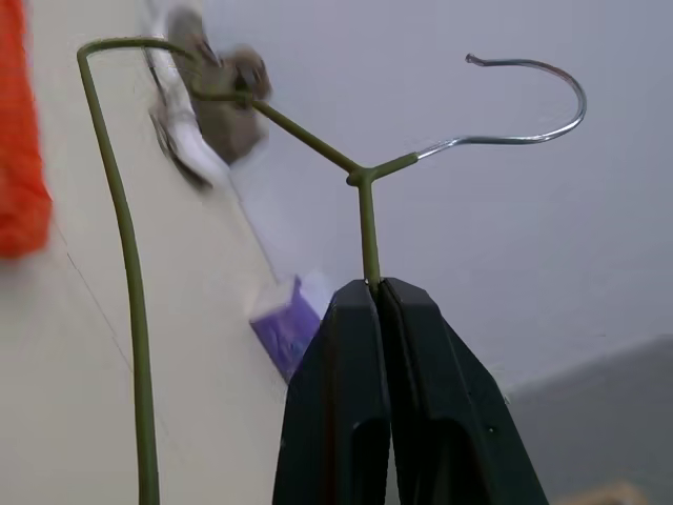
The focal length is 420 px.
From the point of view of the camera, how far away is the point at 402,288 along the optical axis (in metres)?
0.086

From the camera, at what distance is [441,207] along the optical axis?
63.5 centimetres

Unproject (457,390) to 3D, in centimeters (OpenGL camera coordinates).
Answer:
(1.9, -2.1, -6.2)

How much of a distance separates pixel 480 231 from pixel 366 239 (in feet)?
1.899

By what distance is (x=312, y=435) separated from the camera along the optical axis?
0.194ft

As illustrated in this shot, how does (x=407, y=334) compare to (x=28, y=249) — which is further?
(x=28, y=249)

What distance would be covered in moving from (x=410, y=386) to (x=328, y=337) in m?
0.017

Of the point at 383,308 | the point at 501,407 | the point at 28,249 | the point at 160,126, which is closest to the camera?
the point at 501,407

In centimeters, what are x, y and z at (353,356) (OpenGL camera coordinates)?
(0.4, -1.7, -6.7)

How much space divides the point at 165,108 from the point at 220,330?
270 mm

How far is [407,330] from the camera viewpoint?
7.2 cm

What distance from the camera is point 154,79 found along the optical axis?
0.504 m

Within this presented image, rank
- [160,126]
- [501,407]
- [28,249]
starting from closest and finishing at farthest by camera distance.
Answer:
[501,407]
[28,249]
[160,126]

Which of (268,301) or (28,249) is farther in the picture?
(268,301)

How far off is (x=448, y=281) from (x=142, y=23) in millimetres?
571

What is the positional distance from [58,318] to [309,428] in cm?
26.2

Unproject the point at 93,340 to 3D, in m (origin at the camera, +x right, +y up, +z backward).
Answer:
(-0.163, -0.060, -0.277)

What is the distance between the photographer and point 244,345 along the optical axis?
50.4 centimetres

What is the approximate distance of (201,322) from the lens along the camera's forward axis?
1.404 feet

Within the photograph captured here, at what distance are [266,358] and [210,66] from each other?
378 mm

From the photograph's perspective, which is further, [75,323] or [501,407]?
[75,323]

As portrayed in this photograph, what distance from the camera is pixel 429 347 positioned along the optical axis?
2.69 inches

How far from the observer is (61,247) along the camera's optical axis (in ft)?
0.936
